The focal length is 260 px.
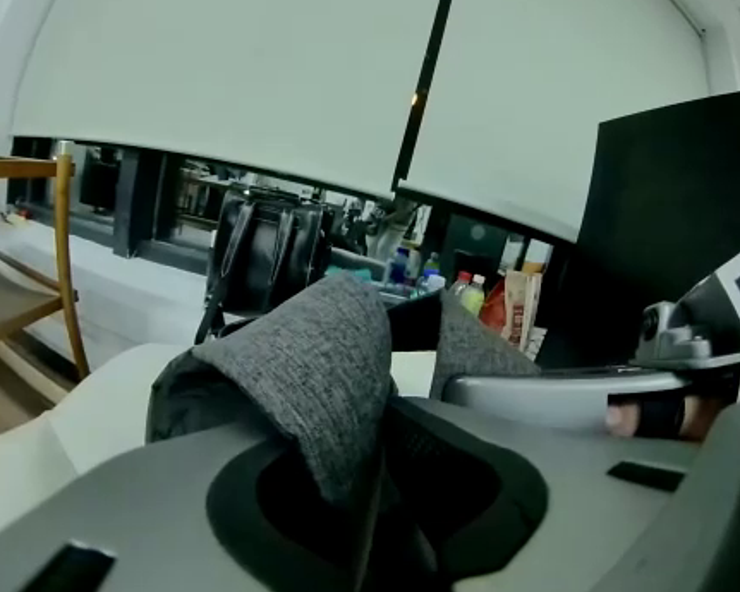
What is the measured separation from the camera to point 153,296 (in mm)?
556

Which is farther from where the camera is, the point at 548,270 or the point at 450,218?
the point at 450,218

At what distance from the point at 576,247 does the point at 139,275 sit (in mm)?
1124

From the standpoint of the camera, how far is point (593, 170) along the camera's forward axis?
0.408 m

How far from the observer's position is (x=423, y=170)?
0.611m

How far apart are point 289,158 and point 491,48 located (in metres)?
0.664

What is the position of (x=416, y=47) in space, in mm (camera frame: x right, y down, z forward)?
(120, -651, 495)

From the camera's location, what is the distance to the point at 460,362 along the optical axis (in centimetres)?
13.9

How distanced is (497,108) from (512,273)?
1.567 feet

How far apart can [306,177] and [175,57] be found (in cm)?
55.4

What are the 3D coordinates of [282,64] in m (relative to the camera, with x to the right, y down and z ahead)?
(-0.231, -0.584, 0.492)

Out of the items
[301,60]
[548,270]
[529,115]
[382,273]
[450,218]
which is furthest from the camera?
[382,273]

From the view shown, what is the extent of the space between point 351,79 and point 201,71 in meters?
0.418

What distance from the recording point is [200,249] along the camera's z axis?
810mm

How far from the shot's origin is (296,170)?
1.923 feet

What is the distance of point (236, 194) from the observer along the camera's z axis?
0.527 m

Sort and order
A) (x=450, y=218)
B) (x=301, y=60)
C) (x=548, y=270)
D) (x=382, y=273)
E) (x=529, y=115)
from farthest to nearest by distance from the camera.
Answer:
1. (x=382, y=273)
2. (x=450, y=218)
3. (x=548, y=270)
4. (x=529, y=115)
5. (x=301, y=60)

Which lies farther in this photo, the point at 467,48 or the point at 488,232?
the point at 488,232

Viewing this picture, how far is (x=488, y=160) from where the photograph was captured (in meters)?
0.610

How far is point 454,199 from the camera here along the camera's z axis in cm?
63.9

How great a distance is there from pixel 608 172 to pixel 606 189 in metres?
0.038

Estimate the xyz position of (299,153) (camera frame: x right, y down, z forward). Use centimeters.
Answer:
(-17.8, -35.1, 57.4)

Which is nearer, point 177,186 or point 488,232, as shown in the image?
point 177,186
